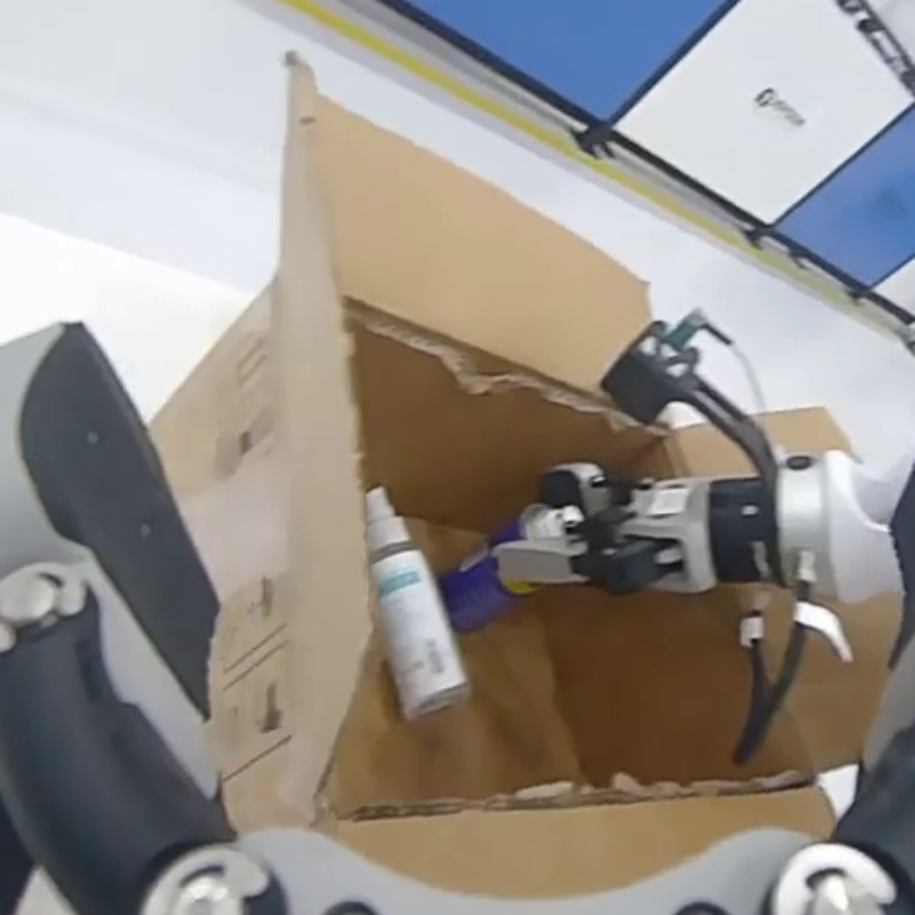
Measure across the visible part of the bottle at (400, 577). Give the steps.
Real size ≈ 14.0 cm
Edge pixels: (375, 487), (438, 709)
Size in pixels = sqrt((438 - 375)^2 + (709 - 487)^2) = 231 px
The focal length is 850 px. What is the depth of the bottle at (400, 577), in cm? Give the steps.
Depth = focal length * real size / size in pixels = 850 * 14.0 / 231 = 51.5 cm
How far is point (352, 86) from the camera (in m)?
2.381
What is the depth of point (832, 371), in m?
4.257
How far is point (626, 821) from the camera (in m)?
0.334
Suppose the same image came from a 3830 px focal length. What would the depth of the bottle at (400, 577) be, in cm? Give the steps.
Depth = focal length * real size / size in pixels = 3830 * 14.0 / 231 = 232.1 cm
